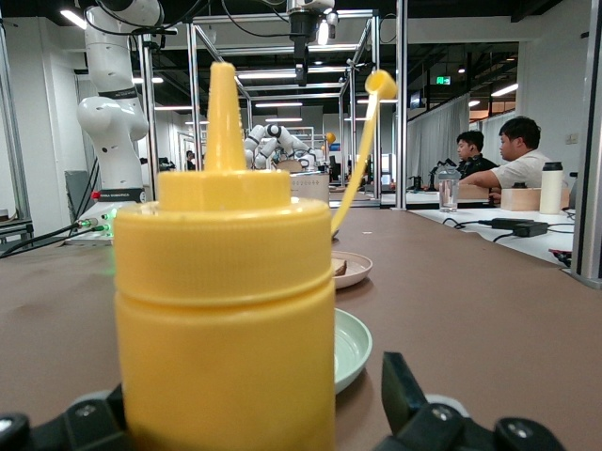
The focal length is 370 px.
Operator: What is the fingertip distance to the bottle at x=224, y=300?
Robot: Approx. 0.088 m.
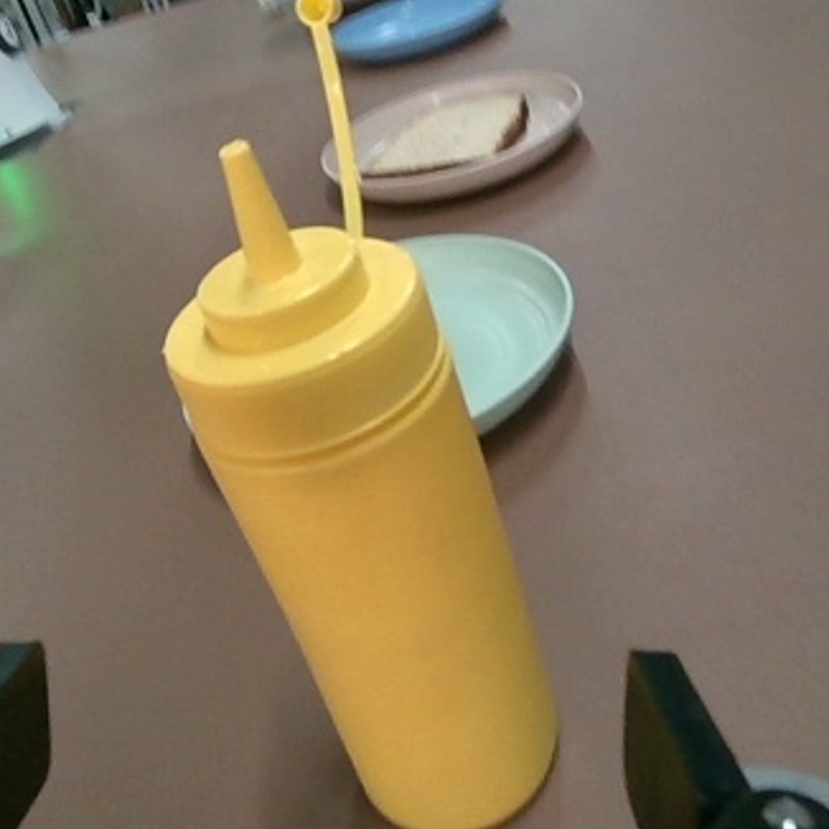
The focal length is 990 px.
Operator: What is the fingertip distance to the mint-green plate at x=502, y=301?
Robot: Approx. 0.356 m.
